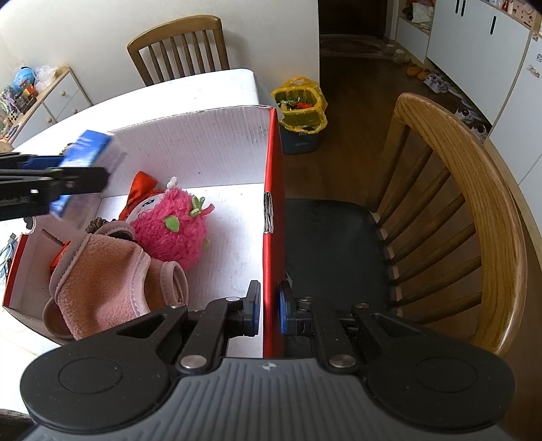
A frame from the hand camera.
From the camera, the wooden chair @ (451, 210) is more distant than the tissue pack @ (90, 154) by 0.21m.
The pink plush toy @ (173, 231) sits 0.19m from the camera.
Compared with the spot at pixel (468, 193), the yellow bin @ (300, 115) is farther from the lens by 0.78m.
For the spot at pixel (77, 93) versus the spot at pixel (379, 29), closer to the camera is the spot at pixel (77, 93).
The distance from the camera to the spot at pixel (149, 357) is 0.05m.
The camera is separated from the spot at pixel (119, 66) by 0.94m.
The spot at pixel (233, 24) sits 0.87m from the camera.
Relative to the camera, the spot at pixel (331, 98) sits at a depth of 1.50m.
